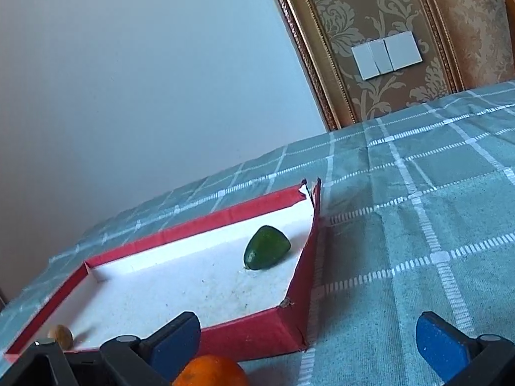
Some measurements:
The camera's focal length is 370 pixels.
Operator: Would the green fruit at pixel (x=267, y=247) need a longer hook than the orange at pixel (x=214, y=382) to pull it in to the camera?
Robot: yes
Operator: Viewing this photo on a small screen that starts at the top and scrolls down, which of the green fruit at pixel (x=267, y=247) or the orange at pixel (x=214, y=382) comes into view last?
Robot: the orange
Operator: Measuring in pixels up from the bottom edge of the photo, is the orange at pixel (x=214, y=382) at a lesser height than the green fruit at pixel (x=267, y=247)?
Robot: yes
